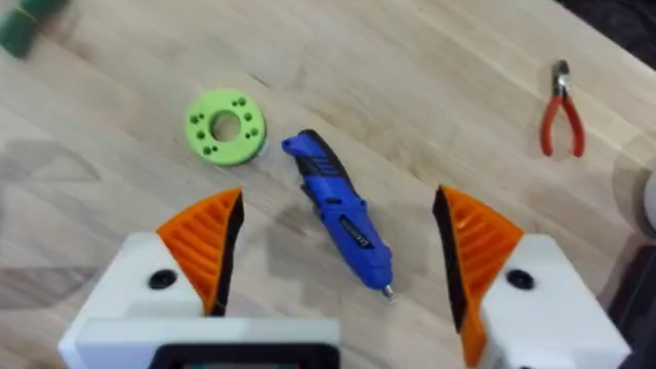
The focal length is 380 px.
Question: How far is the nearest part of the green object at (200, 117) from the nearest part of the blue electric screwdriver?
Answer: 0.022 m

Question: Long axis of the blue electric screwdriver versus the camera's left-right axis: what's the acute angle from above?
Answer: 59 deg

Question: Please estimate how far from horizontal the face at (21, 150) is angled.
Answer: 0 deg

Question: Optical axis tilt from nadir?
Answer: 7 deg

